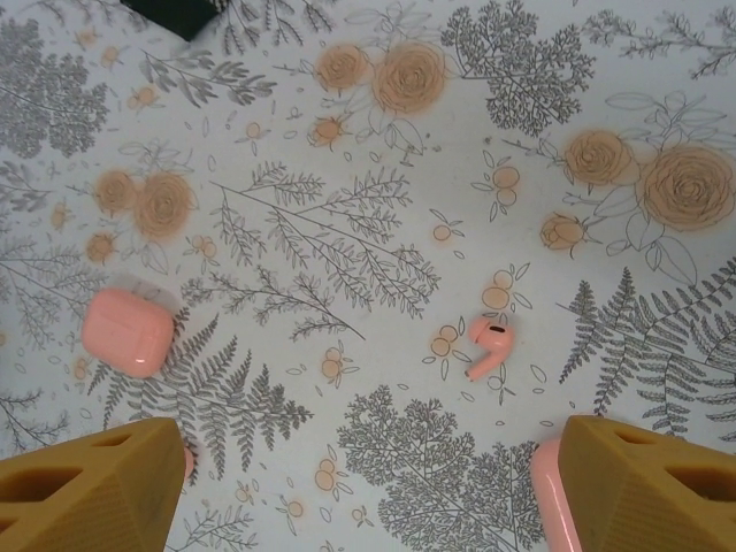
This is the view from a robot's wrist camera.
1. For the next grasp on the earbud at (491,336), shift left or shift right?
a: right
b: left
a
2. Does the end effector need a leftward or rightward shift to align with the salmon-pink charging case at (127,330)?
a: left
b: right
a
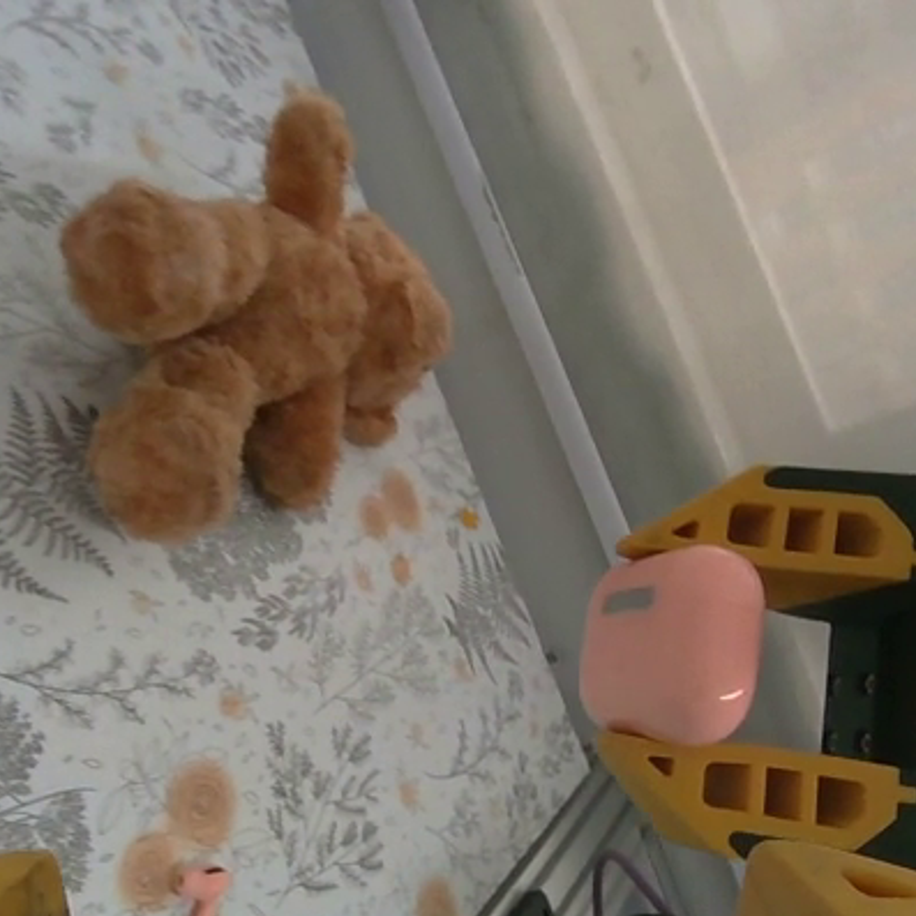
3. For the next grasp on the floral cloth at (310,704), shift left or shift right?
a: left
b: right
a
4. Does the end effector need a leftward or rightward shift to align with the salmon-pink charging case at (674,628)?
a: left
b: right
b
